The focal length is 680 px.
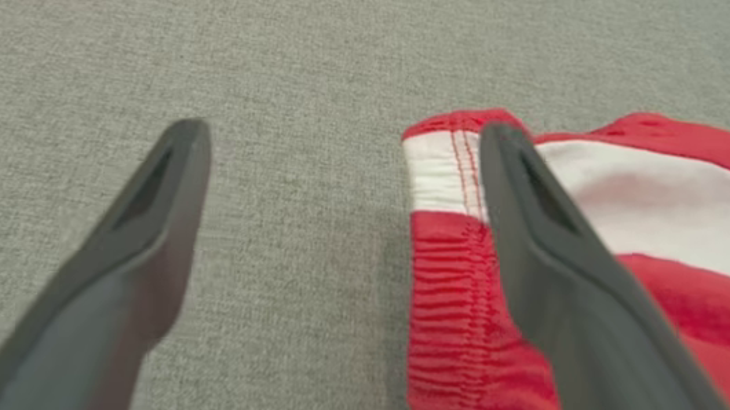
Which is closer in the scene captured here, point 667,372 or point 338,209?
point 667,372

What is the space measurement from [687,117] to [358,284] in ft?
0.581

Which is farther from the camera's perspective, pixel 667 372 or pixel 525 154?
pixel 525 154

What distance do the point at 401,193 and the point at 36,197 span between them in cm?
11.6

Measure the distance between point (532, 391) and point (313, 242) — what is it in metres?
0.084

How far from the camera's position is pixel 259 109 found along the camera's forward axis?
0.243 metres

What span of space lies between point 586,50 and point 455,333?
210 mm

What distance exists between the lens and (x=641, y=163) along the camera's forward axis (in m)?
0.183

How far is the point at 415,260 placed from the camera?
0.161 meters

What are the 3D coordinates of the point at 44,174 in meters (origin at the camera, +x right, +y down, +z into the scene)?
(-0.100, -0.009, 0.205)

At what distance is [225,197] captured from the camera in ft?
0.702

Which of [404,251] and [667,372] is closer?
[667,372]

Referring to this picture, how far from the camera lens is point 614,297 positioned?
0.079m

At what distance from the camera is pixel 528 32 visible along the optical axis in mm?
318

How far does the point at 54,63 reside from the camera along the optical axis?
0.778 feet

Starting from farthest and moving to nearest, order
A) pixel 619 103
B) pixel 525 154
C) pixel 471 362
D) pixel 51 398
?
pixel 619 103, pixel 471 362, pixel 525 154, pixel 51 398

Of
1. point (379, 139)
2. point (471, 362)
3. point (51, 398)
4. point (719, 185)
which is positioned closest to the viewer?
point (51, 398)

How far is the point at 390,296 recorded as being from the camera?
20.6cm

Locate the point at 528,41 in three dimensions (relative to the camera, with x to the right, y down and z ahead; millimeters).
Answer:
(76, -76, 311)

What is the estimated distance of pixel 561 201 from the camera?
92 mm

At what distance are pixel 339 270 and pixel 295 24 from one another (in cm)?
12.6

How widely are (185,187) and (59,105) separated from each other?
0.157m

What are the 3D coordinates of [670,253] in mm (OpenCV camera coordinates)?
(78, 12, 182)
